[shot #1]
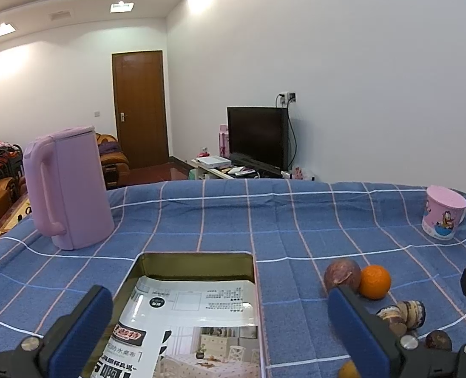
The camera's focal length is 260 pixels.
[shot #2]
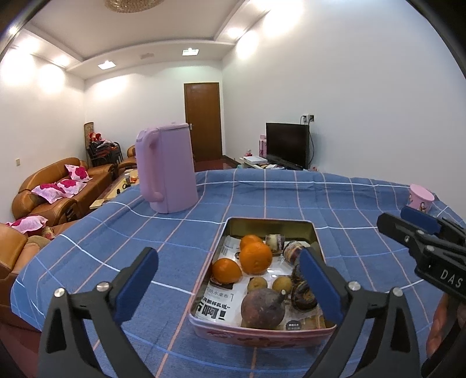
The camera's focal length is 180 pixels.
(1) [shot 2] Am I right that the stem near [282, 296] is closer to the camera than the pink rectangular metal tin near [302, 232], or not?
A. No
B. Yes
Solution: B.
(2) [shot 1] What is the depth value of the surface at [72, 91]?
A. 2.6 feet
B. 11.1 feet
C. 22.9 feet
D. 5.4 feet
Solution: B.
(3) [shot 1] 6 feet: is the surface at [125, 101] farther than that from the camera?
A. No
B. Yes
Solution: B.
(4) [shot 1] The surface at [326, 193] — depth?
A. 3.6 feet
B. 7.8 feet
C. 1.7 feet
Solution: C.
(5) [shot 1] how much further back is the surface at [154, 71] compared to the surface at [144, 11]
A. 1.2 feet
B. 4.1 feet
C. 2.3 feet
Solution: C.
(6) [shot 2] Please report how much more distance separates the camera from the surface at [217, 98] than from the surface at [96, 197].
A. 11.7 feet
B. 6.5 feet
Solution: B.
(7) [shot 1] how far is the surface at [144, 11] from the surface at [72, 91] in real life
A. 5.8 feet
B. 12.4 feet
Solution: A.
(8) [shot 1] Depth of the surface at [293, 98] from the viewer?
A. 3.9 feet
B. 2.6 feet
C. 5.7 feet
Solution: C.
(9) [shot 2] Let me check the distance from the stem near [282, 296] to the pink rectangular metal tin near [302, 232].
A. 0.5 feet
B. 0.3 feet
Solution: A.
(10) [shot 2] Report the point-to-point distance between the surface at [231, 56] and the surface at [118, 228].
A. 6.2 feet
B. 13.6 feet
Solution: B.
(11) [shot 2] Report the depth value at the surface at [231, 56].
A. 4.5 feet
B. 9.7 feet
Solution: B.
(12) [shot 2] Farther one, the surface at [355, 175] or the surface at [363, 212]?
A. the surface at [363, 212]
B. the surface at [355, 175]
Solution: B.
